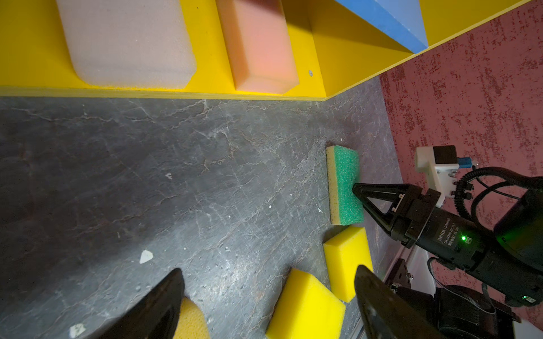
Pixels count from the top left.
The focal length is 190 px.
Question: What is the distance between the camera and the off-white sponge at pixel [126, 44], in millimetres? Reply in plain English.
Answer: 120 millimeters, roughly.

Question: Depth ordering question: point [417, 267] in front of point [280, 152] relative to the camera? Write 1 for yes and 0 for no.
Answer: 0

Question: Which of these two is further from the camera: point [438, 210], point [295, 318]? Reply in plain English.
Answer: That's point [438, 210].

Question: What's the distance to point [364, 174] from the camera position, in millimetres? Reply in plain English.
Answer: Somewhere near 394 millimeters.

